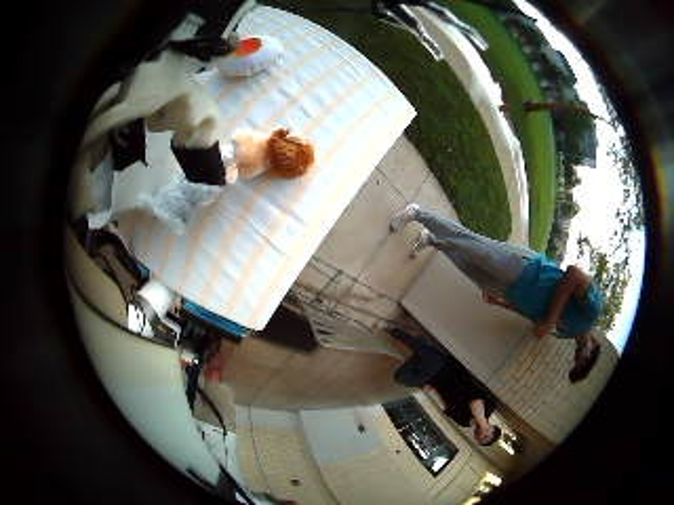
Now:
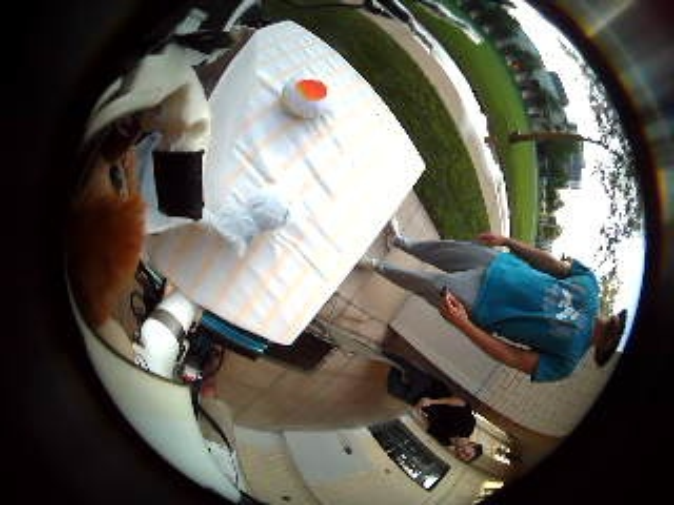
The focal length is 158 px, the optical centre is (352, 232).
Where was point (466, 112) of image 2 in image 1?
[476, 76]
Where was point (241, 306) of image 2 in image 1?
[203, 288]
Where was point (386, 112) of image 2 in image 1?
[353, 53]
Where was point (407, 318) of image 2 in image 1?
[418, 296]
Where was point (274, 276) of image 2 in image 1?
[228, 255]
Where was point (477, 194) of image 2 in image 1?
[492, 162]
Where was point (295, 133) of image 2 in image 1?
[236, 95]
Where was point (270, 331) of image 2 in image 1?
[236, 315]
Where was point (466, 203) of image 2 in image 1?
[481, 171]
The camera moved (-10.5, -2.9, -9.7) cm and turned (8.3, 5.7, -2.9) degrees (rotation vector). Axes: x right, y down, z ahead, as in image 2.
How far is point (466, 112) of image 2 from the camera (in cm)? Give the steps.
Match in image 1: (476, 76)
Lens distortion: too large to triangulate
Depth by eye ≈ 180.6 cm
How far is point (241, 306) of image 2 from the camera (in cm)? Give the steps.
Match in image 1: (203, 288)
Lens distortion: too large to triangulate
Depth by eye ≈ 30.0 cm
